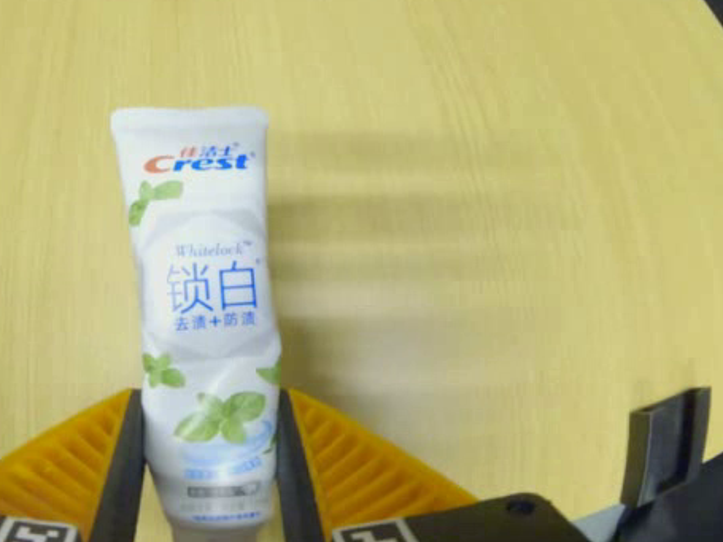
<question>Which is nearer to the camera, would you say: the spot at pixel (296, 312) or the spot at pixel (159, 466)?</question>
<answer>The spot at pixel (159, 466).</answer>
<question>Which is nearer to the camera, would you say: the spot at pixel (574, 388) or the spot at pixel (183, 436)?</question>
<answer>The spot at pixel (183, 436).</answer>
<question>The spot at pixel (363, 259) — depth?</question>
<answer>About 23.6 centimeters.</answer>
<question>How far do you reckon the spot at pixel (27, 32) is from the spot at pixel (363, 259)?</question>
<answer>About 26.5 centimeters.</answer>
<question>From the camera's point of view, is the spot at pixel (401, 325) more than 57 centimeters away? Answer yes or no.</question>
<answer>No.</answer>
